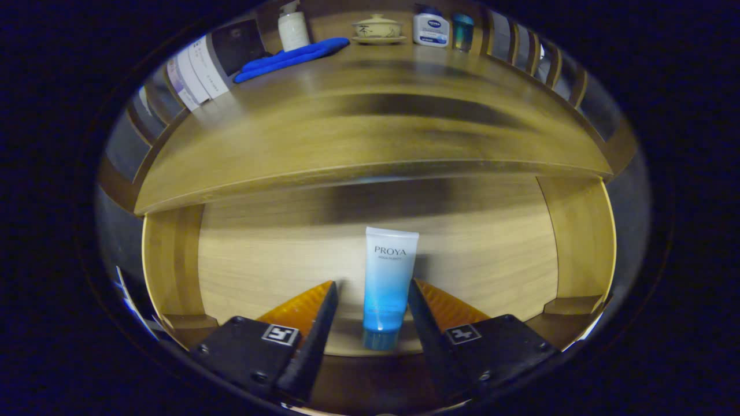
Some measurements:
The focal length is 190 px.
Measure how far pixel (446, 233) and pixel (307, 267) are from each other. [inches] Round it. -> 5
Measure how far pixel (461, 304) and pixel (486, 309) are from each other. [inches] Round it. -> 3
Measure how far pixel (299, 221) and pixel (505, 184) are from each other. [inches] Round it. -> 9
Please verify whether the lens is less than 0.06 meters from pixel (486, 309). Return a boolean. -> false
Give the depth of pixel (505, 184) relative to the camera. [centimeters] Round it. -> 18
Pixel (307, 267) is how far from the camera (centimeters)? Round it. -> 16
